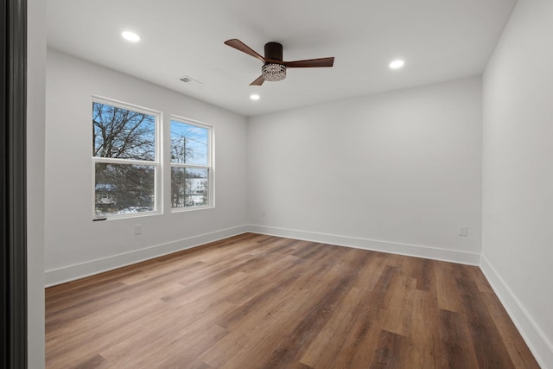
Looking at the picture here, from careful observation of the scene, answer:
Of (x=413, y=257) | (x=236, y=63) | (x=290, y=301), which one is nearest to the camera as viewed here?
(x=290, y=301)

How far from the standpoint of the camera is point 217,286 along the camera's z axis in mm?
2639

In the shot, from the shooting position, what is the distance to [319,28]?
2336 millimetres

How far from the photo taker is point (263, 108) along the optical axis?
488cm

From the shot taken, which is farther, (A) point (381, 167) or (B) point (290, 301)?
(A) point (381, 167)

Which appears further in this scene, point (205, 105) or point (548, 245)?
point (205, 105)

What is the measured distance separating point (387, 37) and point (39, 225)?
9.86 ft

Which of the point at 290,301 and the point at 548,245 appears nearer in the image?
the point at 548,245

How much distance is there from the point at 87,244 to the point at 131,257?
57cm

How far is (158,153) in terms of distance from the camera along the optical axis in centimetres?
378

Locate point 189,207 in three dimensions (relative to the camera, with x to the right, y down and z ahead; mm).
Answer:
(-1530, 411, 4312)

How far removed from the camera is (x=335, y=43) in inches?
102

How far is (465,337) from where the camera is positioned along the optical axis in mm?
1796

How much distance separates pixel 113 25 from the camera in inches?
89.7

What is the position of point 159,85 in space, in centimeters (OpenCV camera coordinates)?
(-176, -149, 368)

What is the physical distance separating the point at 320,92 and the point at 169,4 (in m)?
2.56

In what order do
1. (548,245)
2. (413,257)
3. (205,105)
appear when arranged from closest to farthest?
(548,245)
(413,257)
(205,105)

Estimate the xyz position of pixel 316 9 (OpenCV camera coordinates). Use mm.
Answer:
(344, -1494, 2096)

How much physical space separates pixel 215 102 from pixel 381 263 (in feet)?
12.5

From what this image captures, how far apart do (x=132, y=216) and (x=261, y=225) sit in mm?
2589

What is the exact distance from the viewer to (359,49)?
270 cm

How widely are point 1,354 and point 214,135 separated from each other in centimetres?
420

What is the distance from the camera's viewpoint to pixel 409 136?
3.80m
